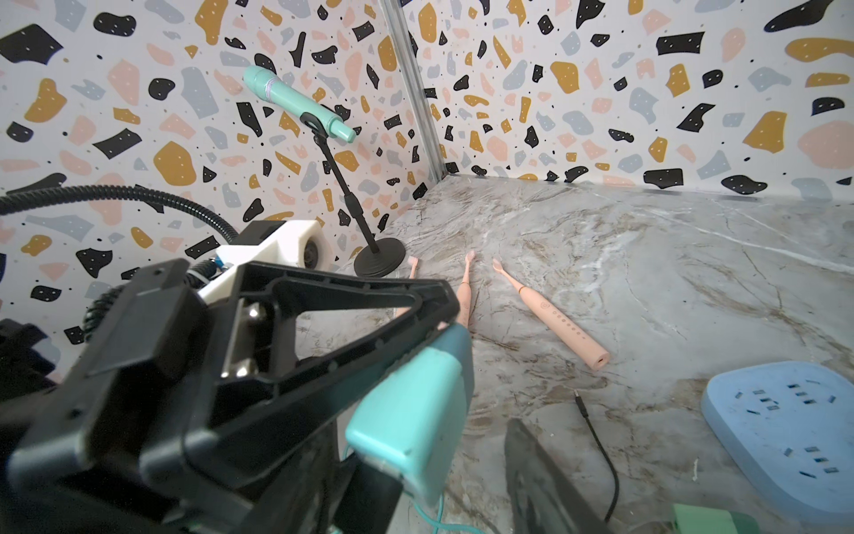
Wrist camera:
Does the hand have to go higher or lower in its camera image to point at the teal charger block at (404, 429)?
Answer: up
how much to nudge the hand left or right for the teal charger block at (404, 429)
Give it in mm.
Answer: left: 5
